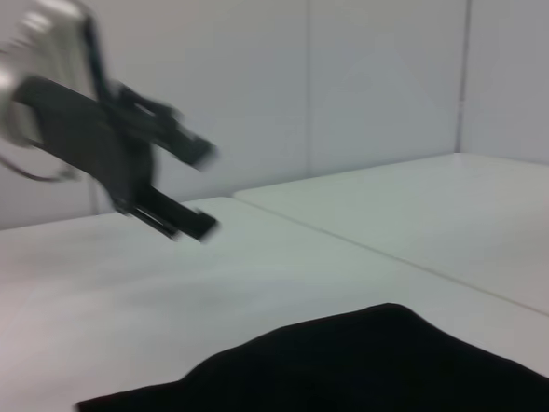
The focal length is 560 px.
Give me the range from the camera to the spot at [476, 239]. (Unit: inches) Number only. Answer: 26.7
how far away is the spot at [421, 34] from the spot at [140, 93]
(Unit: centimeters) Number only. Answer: 58.6
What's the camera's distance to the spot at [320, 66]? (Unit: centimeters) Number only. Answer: 99.6
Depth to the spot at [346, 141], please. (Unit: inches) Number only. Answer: 42.2
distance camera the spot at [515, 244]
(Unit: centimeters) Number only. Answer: 65.7
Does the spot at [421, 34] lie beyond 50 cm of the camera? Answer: yes
